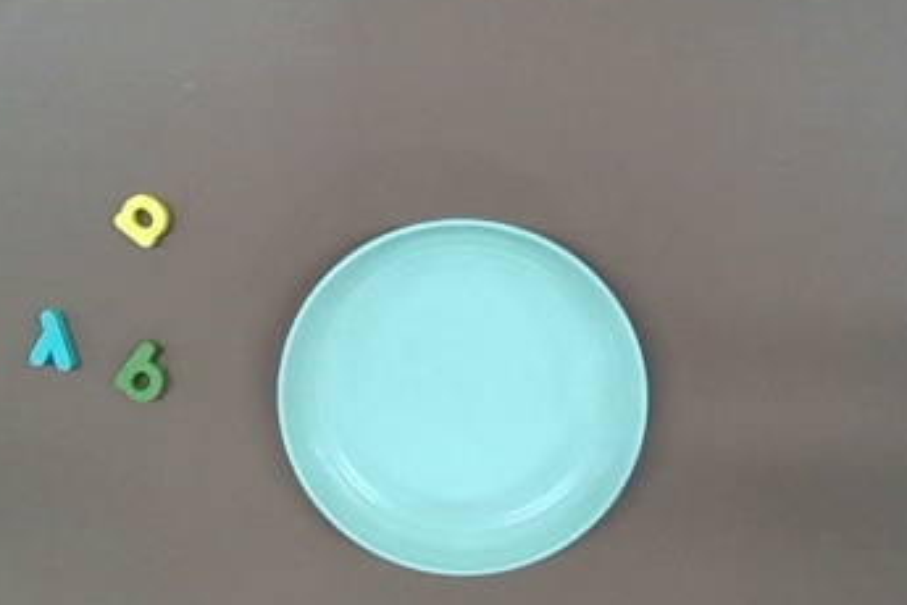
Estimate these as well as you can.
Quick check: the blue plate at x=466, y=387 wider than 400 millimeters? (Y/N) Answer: N
